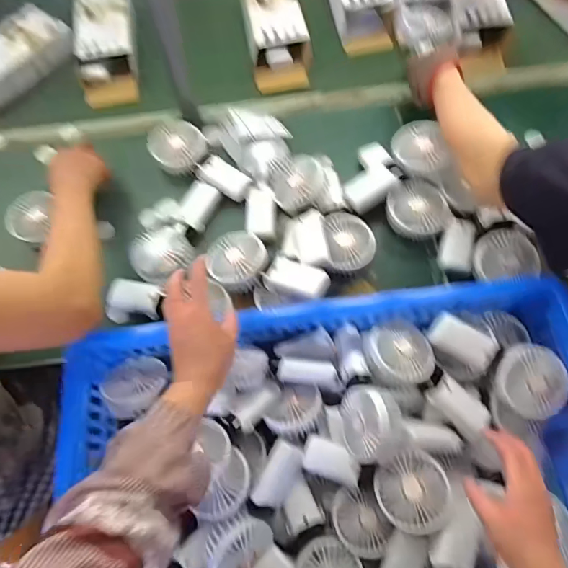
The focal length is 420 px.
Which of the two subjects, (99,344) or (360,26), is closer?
(99,344)

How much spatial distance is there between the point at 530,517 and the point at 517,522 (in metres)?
0.014

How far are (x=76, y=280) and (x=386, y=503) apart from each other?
1.504 feet

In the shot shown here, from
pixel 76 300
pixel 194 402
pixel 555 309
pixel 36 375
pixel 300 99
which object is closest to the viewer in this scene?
pixel 194 402

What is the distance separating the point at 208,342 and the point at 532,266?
1.574 ft

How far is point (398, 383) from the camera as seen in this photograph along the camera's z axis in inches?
21.52

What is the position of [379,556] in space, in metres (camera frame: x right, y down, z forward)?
(0.121, 0.344, 0.528)

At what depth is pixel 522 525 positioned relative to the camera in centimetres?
39.7

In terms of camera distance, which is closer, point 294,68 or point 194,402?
point 194,402

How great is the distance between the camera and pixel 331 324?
24.01 inches

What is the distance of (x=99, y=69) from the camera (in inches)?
30.86

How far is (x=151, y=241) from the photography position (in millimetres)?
632

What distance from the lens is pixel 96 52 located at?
768mm

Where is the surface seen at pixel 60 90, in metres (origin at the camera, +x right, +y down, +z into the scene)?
(-0.432, -0.373, 0.806)

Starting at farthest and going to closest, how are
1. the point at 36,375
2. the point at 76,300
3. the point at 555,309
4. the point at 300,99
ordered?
the point at 300,99 > the point at 36,375 > the point at 555,309 > the point at 76,300

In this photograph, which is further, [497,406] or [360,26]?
[360,26]

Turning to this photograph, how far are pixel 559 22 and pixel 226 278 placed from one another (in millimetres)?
804

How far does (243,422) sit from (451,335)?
0.299 meters

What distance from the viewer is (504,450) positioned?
44.4 cm

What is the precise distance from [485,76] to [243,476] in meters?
0.831

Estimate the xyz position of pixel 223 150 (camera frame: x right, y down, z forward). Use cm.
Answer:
(-10.7, -23.4, 73.3)

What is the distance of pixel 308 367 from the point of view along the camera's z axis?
57.2 centimetres

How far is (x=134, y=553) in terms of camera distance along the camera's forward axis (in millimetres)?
325
